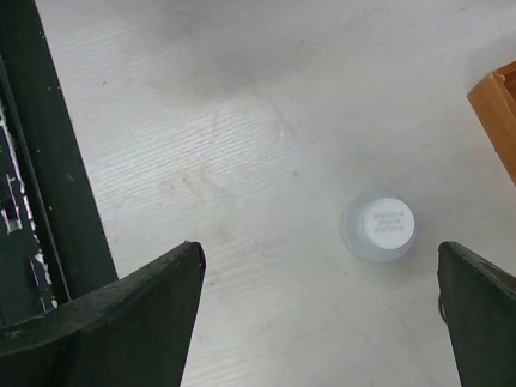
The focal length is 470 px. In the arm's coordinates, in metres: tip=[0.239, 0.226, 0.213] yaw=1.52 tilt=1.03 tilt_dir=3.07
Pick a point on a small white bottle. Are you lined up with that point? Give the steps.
Small white bottle: at (377, 223)
Going straight down, the gripper lands at: (311, 259)
Offset right in the picture ~ 0.035 m
Offset up in the picture ~ 0.018 m
Picture right, in the arm's axes = (cos(yaw), sin(yaw)) = (cos(1.52), sin(1.52)) = (0.051, 0.999)
Picture up, in the arm's axes = (-sin(yaw), cos(yaw)) = (-0.999, 0.051)
Move = offset right * picture right + offset up * picture up = 0.035 * (0.051, 0.999) + 0.018 * (-0.999, 0.051) = (-0.016, 0.036) m
Goal = tip + move = (0.239, 0.226) + (-0.016, 0.036) = (0.223, 0.262) m
Length of the move = sqrt((-0.016)**2 + 0.036**2) = 0.039 m
Lined up (within 0.02 m)? 0.039 >= 0.02, so no
